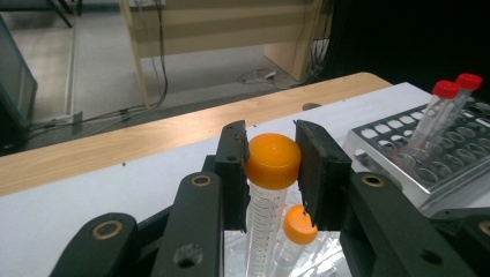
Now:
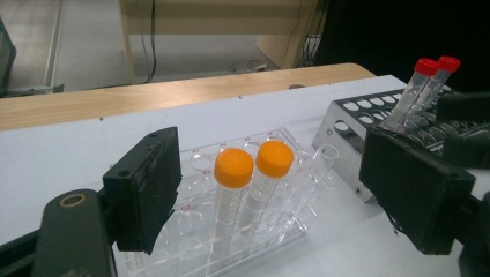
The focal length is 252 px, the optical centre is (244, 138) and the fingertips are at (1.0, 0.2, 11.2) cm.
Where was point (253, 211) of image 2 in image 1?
[282, 268]
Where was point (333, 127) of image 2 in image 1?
[353, 155]
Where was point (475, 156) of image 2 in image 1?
out of view
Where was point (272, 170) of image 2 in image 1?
[297, 236]
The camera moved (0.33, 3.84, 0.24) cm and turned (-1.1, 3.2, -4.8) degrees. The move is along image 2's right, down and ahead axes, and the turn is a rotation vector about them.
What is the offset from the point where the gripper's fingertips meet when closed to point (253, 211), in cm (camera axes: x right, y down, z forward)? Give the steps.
In image 1: (282, 268)
Lens distortion: small
Corrected for the turn = (282, 268) rotated by (1.1, -3.2, 4.8) degrees = (257, 263)
Disparity in y = 263 - 211 = 52 px
Pixels from centre = 263 - 138 = 125 px
Depth = (focal length × move down - pixels from centre × move ahead) / disparity = (252 × 3.84 - 125 × 0.24) / 52 = (967.68 - 30) / 52 = 937.68 / 52 = 18.0 cm
Right of the camera = (x - centre x) × depth / focal length = (253 - 244) × 18.0 / 252 = 0.6 cm
Down from the camera = (y - centre y) × depth / focal length = (211 - 138) × 18.0 / 252 = 5.2 cm
From the fingertips = (right, down, depth) - fingertips = (0.6, 5.2, 18.0) - (1.0, 0.2, 11.2) = (-0.4, 5.0, 6.8) cm
Would the fingertips close on that exact spot? no
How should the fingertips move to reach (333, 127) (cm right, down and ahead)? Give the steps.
In image 1: (353, 155)
Lens distortion: small
Corrected for the turn = (353, 155) rotated by (1.1, -3.2, 4.8) degrees = (335, 158)
Disparity in y = 158 - 127 = 31 px
Pixels from centre = 158 - 138 = 20 px
Depth = (focal length × move down - pixels from centre × move ahead) / disparity = (252 × 3.84 - 20 × 0.24) / 31 = (967.68 - 4.8) / 31 = 962.88 / 31 = 31.1 cm
Right of the camera = (x - centre x) × depth / focal length = (333 - 244) × 31.1 / 252 = 11.0 cm
Down from the camera = (y - centre y) × depth / focal length = (127 - 138) × 31.1 / 252 = -1.4 cm
From the fingertips = (right, down, depth) - fingertips = (11.0, -1.4, 31.1) - (1.0, 0.2, 11.2) = (10.0, -1.6, 19.9) cm
Would the fingertips close on that exact spot? no
